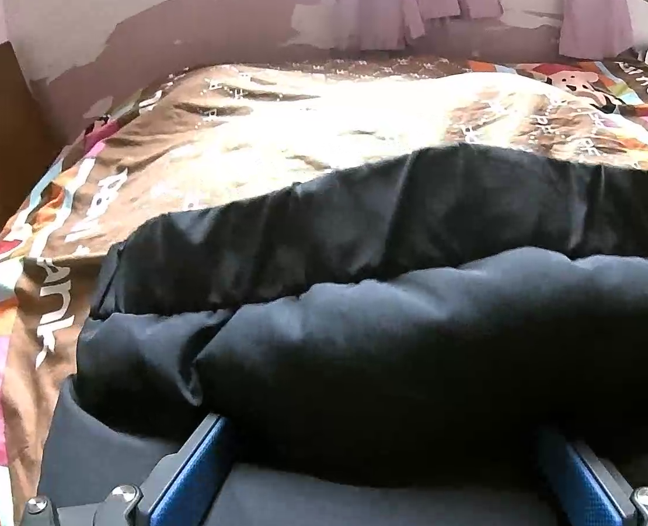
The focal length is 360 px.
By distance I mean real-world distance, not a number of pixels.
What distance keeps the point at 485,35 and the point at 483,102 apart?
0.709 metres

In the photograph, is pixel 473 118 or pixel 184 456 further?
pixel 473 118

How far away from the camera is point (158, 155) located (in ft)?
1.596

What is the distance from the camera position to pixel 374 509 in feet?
0.277

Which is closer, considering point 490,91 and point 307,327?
point 307,327

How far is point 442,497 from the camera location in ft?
0.281

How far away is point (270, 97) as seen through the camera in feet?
1.961

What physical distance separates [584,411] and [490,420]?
0.107 ft

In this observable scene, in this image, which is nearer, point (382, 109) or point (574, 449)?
point (574, 449)

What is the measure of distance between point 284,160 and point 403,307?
0.937 feet

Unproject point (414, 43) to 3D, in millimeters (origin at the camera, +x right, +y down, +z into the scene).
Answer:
(217, -614, 831)

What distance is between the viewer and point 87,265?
309 mm

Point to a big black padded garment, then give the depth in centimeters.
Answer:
[467,331], 8.5 centimeters

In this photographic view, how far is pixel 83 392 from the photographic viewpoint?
12.2 centimetres

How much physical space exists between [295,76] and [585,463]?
2.581ft

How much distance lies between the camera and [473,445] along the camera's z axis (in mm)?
92

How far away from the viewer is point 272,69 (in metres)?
0.705

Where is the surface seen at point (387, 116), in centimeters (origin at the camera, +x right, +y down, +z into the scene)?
(7.2, -18.4, 41.7)
